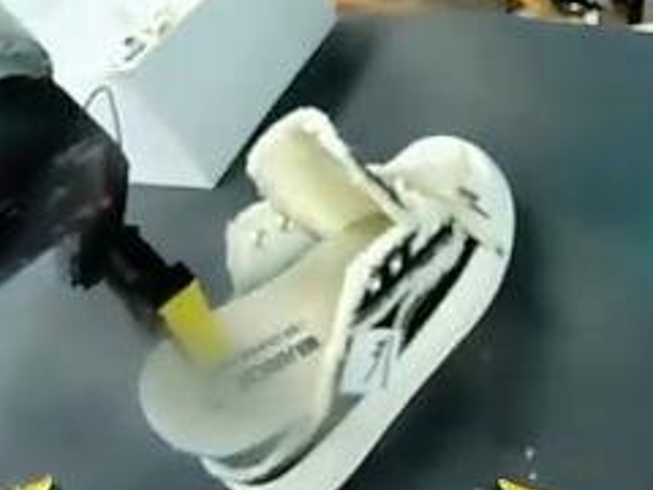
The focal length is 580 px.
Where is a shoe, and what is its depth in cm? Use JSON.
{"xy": [365, 270], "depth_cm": 26.0}
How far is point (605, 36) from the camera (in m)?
0.432
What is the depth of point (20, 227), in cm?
25.9
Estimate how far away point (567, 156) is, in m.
0.371
